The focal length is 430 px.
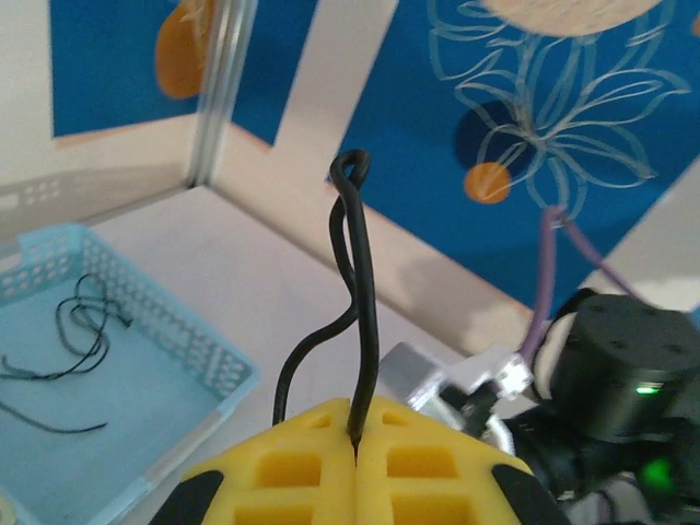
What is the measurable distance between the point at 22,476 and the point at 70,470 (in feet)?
0.111

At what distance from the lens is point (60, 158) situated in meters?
0.556

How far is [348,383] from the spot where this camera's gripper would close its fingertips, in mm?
498

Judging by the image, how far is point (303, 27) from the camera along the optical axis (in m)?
0.638

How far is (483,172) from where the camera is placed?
606mm

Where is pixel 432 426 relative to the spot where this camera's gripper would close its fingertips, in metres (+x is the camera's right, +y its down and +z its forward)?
(0.013, -0.005, -0.016)

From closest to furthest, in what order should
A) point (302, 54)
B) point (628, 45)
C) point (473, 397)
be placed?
point (473, 397), point (628, 45), point (302, 54)

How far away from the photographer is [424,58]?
58.3 centimetres

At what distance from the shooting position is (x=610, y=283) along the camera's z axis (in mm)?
590

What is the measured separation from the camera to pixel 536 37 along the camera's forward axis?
0.518 meters

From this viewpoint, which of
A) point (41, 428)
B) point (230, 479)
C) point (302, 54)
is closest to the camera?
point (230, 479)

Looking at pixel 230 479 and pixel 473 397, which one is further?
pixel 473 397

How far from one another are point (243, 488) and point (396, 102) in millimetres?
626

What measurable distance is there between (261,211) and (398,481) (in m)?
0.776

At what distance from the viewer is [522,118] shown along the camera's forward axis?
559 mm

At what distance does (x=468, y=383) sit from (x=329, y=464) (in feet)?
0.475

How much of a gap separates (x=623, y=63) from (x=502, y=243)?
0.263 meters

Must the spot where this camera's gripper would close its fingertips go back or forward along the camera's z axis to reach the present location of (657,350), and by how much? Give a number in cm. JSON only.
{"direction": "forward", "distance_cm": 12.0}

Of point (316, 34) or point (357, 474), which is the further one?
point (316, 34)

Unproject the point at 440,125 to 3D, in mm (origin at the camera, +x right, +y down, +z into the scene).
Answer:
(127, -194, 608)

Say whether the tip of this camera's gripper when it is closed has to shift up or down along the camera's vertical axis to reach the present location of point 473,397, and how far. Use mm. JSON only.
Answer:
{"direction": "down", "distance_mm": 27}

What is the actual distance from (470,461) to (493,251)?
0.612 meters

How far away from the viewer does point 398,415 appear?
0.270ft

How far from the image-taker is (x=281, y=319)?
618 mm

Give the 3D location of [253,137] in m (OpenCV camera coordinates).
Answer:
(-0.170, -0.218, 0.751)

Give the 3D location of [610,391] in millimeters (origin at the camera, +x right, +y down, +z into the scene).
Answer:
(132, 65, 215)
